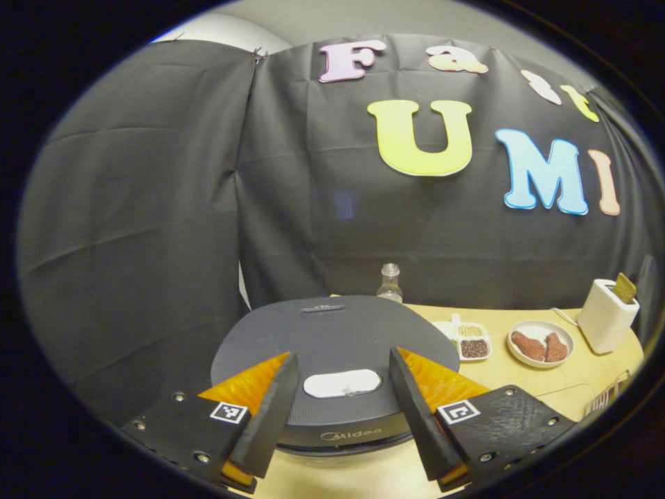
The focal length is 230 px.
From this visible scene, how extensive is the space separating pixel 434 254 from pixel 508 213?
0.307 meters

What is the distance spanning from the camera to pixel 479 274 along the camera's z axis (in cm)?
63.5

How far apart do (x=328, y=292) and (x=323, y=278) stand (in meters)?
0.070

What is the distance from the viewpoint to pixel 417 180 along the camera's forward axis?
619mm

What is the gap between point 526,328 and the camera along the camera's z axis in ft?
1.352

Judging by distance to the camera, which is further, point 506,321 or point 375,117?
point 375,117

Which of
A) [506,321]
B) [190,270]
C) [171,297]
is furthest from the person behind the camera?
[190,270]

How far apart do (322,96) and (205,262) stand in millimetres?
859

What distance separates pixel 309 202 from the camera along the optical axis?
2.507 feet

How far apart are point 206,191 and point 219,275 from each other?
369 mm

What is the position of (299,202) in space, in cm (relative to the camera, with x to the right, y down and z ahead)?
(-12.0, -19.1, 77.7)

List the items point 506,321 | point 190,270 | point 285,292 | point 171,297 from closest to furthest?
point 506,321 → point 171,297 → point 190,270 → point 285,292

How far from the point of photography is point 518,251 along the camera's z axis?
0.560m

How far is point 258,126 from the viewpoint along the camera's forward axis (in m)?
0.782

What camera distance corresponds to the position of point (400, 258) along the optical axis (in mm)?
708

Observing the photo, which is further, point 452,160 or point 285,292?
point 285,292

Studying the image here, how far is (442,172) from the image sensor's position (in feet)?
1.931

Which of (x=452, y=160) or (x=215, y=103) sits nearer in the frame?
(x=452, y=160)

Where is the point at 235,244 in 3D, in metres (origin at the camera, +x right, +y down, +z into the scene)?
(-0.399, -0.025, 0.853)

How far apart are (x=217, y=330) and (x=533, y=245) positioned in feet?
4.046

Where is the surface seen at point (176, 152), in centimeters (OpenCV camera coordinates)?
(-57.0, -39.4, 57.9)

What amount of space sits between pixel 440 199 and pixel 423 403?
0.665m

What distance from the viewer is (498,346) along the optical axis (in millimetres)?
394
